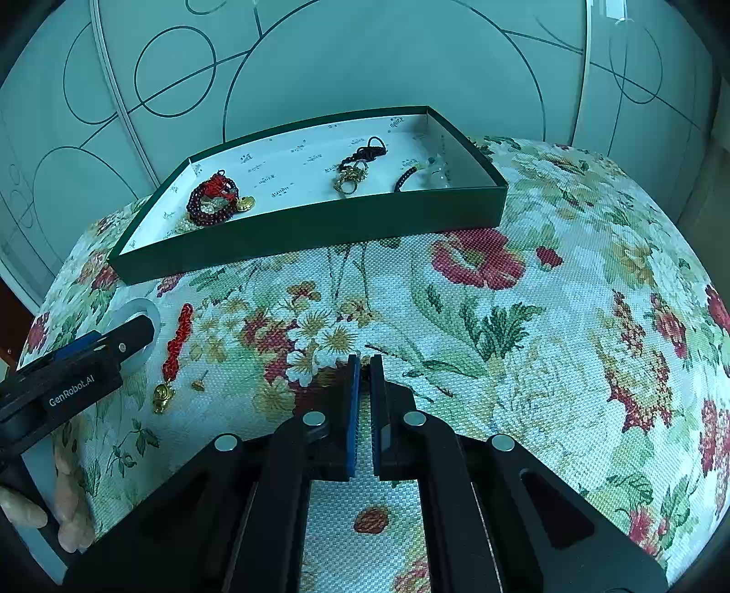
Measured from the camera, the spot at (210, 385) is 13.3 cm away.
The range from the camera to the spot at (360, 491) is 9.6 cm.
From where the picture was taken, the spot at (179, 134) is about 31.3 cm away.
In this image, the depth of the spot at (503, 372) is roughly 12.2 cm.
